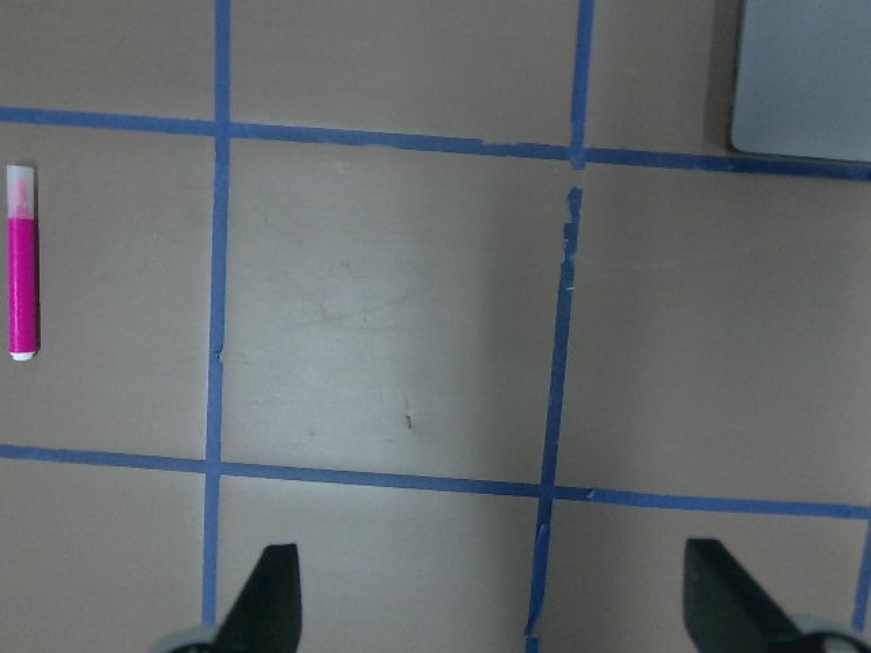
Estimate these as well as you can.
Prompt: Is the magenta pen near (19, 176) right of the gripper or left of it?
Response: left

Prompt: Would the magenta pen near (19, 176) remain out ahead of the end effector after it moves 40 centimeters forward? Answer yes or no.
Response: No

